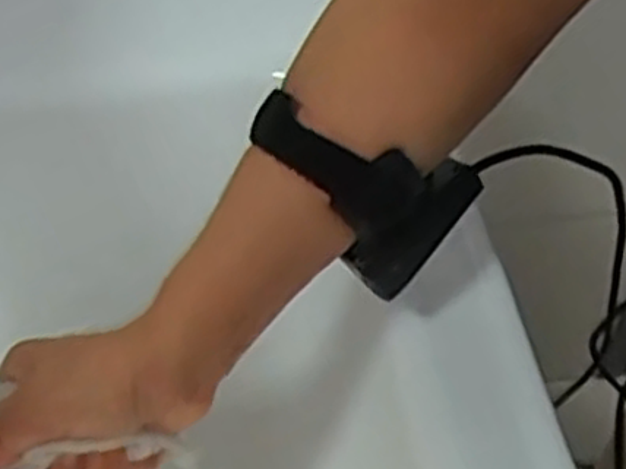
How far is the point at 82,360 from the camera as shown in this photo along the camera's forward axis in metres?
0.401

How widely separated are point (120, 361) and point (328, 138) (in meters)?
0.127

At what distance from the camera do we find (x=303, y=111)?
0.393 m

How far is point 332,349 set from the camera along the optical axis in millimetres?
558

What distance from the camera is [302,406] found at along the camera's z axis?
0.569m

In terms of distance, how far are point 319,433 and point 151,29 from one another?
318 mm

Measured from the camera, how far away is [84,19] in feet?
2.237

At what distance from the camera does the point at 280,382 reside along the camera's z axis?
1.870ft

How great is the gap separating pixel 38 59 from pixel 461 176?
1.150 ft

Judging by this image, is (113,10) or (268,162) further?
(113,10)

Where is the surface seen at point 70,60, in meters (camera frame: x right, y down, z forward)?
(-0.172, -0.124, 0.660)

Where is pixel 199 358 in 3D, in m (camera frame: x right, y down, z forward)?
(-0.050, 0.053, 0.409)

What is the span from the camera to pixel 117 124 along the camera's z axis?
657 millimetres

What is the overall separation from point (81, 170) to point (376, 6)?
341mm

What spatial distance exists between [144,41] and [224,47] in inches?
2.31

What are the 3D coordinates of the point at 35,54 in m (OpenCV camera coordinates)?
(-0.198, -0.128, 0.659)

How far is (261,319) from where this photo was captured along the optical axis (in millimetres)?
419

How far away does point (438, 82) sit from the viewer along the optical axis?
378mm

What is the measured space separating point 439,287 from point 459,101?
14.4cm
